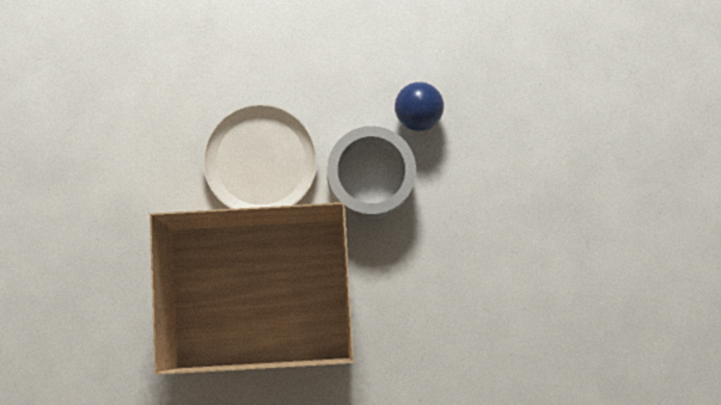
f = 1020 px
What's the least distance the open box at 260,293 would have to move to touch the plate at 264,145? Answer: 7 mm
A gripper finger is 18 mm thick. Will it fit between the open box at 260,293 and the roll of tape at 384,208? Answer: no
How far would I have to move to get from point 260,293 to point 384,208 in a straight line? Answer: 173 mm
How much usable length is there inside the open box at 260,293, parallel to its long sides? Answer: 193 mm
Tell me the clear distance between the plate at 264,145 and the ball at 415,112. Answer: 98 mm
